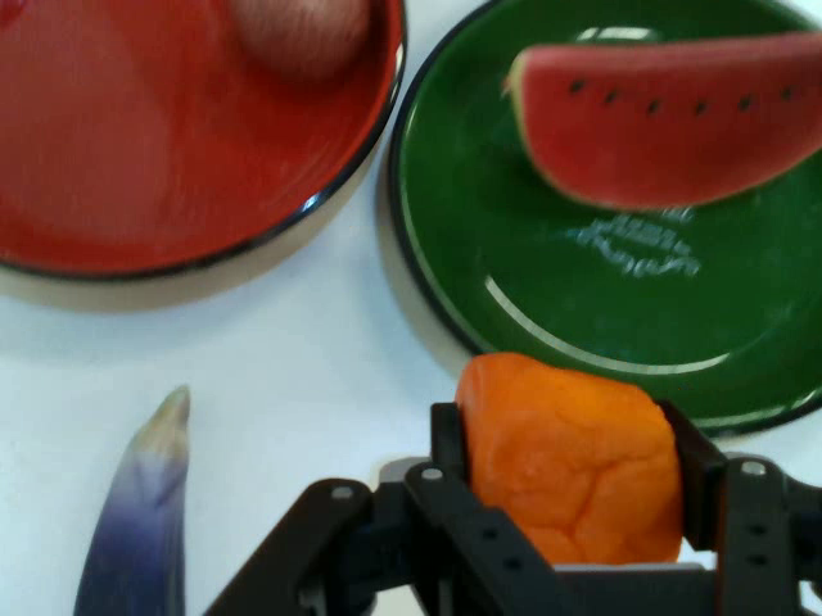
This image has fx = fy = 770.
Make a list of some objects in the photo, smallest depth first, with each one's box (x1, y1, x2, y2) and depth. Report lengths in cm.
purple eggplant: [74, 386, 190, 616], 27.5 cm
watermelon slice: [509, 32, 822, 210], 30.8 cm
brown round fruit: [229, 0, 371, 81], 33.6 cm
green plate: [390, 0, 822, 434], 33.9 cm
red plate: [0, 0, 405, 277], 36.4 cm

